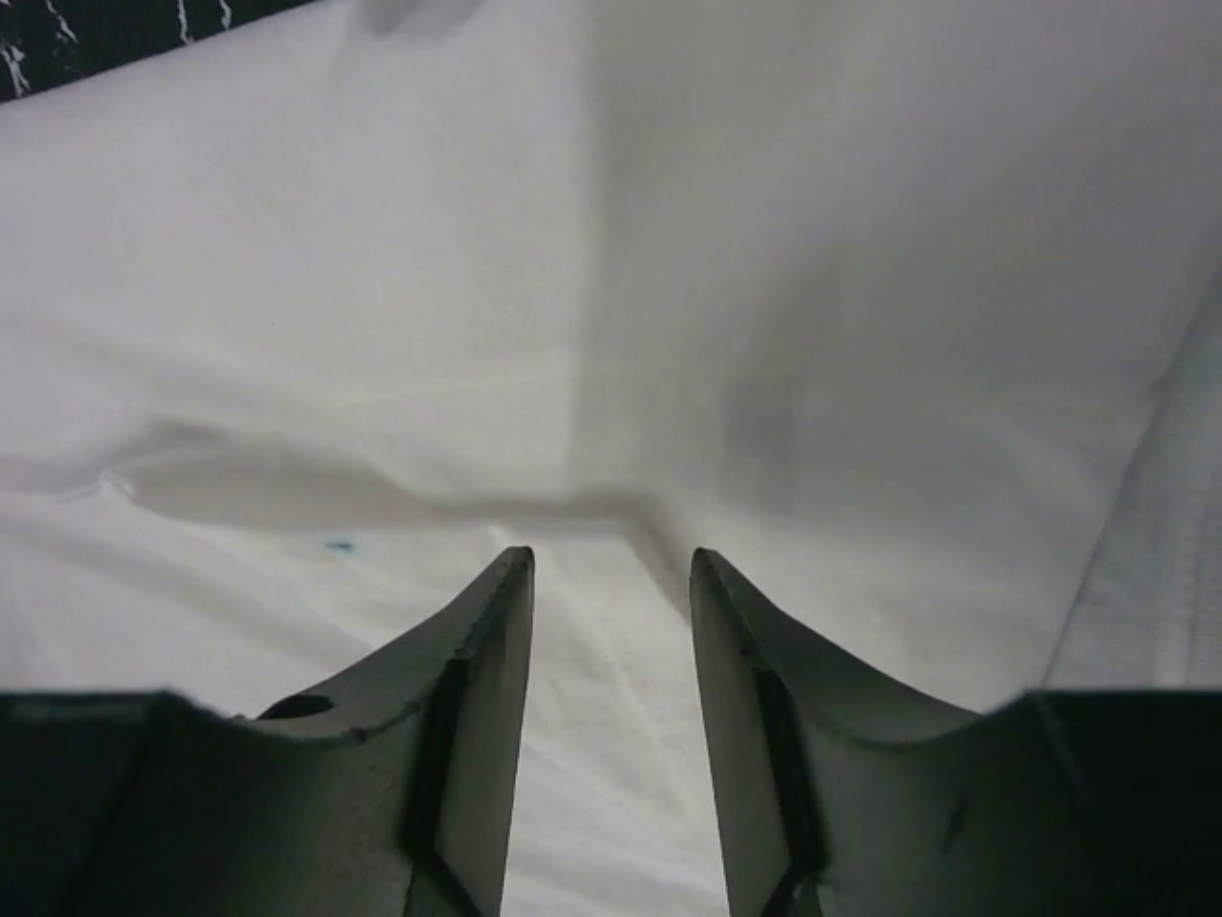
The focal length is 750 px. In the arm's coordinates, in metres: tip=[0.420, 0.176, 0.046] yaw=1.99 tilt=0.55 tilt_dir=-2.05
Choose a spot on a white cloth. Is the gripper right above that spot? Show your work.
White cloth: pixel (816, 291)
Going straight down, the gripper lands at: (659, 495)
Offset right in the image ≈ 0.032 m
Offset up in the image ≈ 0.050 m
Image right, in the arm's axes = (cos(yaw), sin(yaw)) = (cos(1.99), sin(1.99)) = (-0.407, 0.913)
Image up, in the arm's axes = (-sin(yaw), cos(yaw)) = (-0.913, -0.407)
Move = offset right × image right + offset up × image up = 0.032 × (-0.407, 0.913) + 0.050 × (-0.913, -0.407) = (-0.059, 0.009) m
Target = tip + move = (0.420, 0.176) + (-0.059, 0.009) = (0.361, 0.185) m
Length of the move = √((-0.059)² + 0.009²) = 0.060 m
Lined up (within 0.02 m)? 0.060 ≥ 0.02, so no
